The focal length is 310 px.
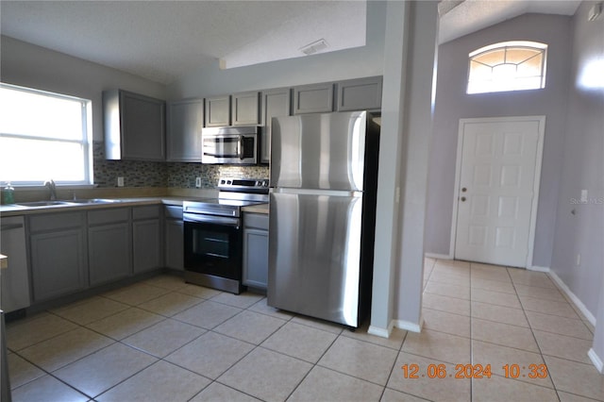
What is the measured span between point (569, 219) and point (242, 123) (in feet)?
12.4

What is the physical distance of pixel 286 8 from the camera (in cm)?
292

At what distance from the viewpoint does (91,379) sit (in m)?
1.76

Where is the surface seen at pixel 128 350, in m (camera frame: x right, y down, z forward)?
(-1.15, 0.99, 2.05)

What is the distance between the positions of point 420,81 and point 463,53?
2.64 meters

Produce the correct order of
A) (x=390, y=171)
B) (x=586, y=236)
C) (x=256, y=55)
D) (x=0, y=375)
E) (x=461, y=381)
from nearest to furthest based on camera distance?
(x=0, y=375) < (x=461, y=381) < (x=390, y=171) < (x=586, y=236) < (x=256, y=55)

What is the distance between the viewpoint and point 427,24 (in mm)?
2221

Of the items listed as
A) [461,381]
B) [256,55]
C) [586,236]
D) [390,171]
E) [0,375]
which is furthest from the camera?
[256,55]

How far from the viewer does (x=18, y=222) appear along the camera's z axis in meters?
2.34

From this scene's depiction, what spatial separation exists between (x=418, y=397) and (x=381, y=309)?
0.68 metres

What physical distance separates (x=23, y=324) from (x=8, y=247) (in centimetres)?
61

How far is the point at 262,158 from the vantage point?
3373 millimetres

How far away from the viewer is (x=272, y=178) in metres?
2.60

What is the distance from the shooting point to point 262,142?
3363mm

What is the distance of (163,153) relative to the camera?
394cm

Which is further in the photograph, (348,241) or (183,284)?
(183,284)

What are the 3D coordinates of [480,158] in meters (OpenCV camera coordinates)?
(2.45, -0.59, 4.23)

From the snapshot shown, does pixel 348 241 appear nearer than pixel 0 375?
No

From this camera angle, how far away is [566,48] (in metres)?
3.75

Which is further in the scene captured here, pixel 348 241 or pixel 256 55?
pixel 256 55

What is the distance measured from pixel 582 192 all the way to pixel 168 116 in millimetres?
4656

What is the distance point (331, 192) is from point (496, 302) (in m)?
2.09

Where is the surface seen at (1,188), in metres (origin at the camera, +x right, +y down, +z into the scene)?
(-2.67, -0.11, 2.74)
